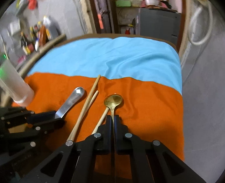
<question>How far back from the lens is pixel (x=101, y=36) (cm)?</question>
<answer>26.7</answer>
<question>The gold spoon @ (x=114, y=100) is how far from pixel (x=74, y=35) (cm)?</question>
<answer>72.7</answer>
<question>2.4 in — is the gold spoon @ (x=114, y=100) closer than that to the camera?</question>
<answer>No</answer>
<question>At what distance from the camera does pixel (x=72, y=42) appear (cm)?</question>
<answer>27.4</answer>
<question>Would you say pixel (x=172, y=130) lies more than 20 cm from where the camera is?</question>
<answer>No</answer>
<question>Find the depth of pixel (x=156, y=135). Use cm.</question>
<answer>10.3</answer>
